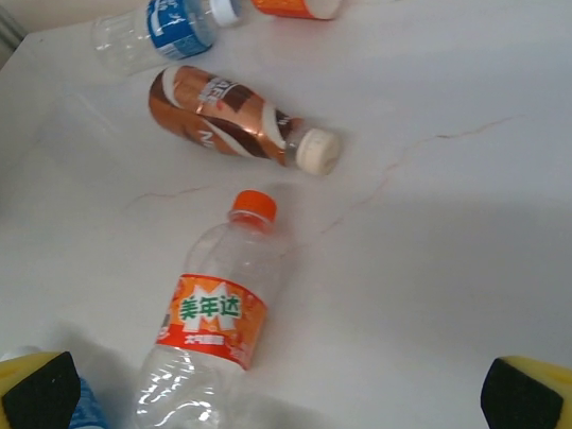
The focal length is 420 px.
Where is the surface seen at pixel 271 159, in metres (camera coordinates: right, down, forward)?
(-0.012, -0.044, 0.341)

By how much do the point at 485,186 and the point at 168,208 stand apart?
243 millimetres

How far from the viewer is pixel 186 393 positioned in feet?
0.695

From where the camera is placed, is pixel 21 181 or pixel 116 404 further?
pixel 21 181

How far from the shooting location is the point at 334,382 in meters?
0.236

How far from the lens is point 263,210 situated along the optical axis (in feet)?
0.900

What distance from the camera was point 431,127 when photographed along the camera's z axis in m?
0.305

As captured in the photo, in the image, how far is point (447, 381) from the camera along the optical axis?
0.715 feet

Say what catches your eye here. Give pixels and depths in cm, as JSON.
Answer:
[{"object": "orange-capped bottle", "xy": [214, 322], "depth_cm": 22.0}]

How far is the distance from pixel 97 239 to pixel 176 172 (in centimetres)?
9.2

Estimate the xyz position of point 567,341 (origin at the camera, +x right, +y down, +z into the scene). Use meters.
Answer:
(0.141, 0.064, 0.210)

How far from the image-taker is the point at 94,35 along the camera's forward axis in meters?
0.450

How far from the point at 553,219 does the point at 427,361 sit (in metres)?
0.111

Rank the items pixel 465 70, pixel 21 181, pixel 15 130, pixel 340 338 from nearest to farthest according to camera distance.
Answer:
pixel 340 338 < pixel 465 70 < pixel 21 181 < pixel 15 130

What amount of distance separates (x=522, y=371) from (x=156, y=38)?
440mm

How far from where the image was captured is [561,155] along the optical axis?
0.261 metres

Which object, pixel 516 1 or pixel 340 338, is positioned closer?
pixel 340 338

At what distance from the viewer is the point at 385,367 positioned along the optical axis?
23.1 centimetres
